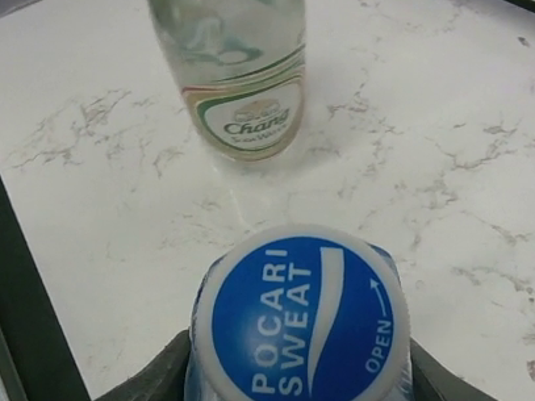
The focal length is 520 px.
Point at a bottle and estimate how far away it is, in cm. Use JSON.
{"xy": [226, 15], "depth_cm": 19.3}
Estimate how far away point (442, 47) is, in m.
0.325
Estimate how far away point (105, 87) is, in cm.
31.8
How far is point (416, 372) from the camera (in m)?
0.112
